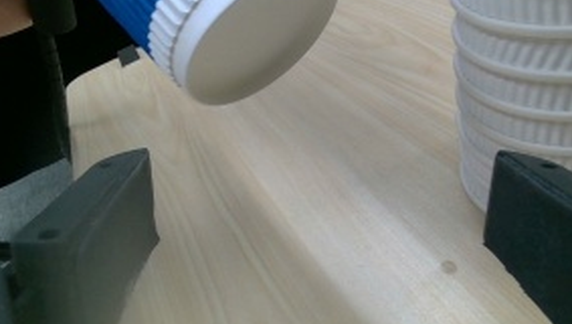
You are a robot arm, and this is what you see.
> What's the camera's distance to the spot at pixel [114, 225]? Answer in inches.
About 3.1 inches from the camera.
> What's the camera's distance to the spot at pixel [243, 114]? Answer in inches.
About 12.3 inches from the camera.
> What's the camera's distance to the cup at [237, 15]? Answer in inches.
About 4.4 inches from the camera.
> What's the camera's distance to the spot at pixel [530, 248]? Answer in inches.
About 3.3 inches from the camera.
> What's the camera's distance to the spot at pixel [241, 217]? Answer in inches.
About 9.3 inches from the camera.
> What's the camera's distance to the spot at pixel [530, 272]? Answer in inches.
About 3.4 inches from the camera.
